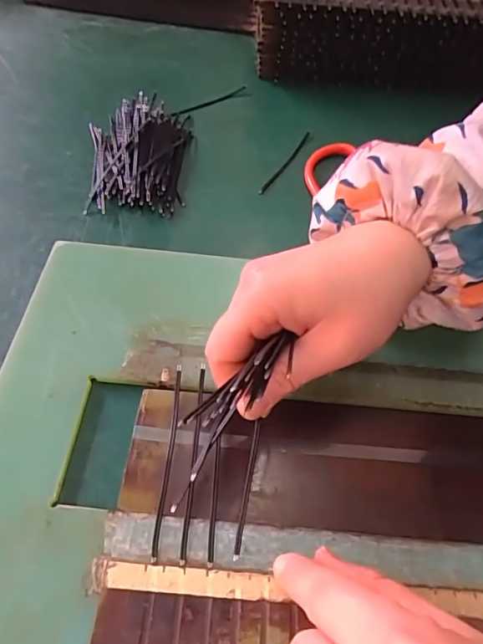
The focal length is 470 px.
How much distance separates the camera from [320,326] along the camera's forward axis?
0.707ft

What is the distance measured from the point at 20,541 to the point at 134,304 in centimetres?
14.1

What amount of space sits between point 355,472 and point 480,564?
0.222 ft

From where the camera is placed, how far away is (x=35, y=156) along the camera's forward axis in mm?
384

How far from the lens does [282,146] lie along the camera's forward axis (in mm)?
420

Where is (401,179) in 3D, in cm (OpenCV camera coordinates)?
(7.5, -6.7, 22.2)

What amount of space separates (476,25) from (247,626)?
1.612 feet

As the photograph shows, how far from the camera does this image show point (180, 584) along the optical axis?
20.4cm

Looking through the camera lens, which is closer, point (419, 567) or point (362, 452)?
point (419, 567)

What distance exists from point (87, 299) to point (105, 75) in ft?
0.94

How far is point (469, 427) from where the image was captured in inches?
10.40

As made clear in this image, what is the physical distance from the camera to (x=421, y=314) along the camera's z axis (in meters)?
0.26

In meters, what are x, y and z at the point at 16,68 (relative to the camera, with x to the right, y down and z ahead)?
(-0.221, -0.249, 0.466)

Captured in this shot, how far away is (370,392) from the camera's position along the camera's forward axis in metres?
0.27

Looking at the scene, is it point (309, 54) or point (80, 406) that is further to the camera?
point (309, 54)

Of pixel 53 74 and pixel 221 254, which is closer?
pixel 221 254

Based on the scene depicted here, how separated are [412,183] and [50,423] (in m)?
0.22

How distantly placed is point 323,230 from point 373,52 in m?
0.27

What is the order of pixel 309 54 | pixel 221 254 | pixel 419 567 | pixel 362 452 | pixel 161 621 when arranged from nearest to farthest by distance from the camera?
pixel 161 621 < pixel 419 567 < pixel 362 452 < pixel 221 254 < pixel 309 54

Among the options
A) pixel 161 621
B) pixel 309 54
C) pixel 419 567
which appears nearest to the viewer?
pixel 161 621

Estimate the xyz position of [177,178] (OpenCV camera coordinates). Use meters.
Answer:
(-0.050, -0.113, 0.374)

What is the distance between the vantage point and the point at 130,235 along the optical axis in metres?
0.34

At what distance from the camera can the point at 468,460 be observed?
249 millimetres
